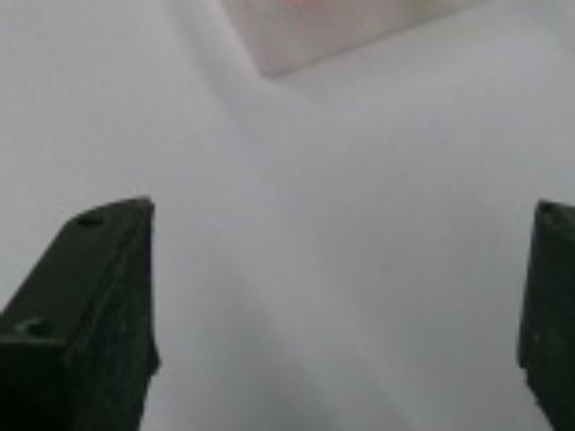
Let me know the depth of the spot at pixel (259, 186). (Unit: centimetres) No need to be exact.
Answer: Approximately 16 cm.
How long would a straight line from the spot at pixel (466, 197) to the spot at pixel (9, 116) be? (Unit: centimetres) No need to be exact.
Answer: Approximately 10 cm.
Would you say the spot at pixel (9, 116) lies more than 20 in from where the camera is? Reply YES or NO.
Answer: NO.
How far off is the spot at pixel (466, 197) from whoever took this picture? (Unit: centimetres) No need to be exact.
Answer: Approximately 15 cm.
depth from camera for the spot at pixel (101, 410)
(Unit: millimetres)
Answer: Approximately 76 mm.
